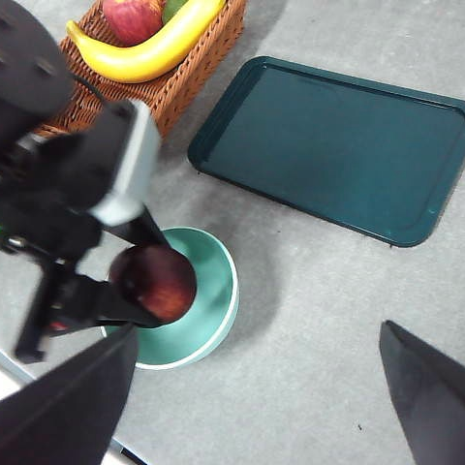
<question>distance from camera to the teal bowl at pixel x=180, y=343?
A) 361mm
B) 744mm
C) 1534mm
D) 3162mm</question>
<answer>A</answer>
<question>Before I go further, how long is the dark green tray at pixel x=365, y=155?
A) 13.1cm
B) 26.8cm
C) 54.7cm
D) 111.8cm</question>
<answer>B</answer>
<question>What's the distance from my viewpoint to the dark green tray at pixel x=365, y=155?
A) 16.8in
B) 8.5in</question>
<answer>A</answer>
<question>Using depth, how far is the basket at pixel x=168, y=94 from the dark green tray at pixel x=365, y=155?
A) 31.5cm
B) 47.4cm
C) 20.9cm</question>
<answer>C</answer>
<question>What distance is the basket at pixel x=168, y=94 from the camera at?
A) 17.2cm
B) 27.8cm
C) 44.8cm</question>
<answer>C</answer>
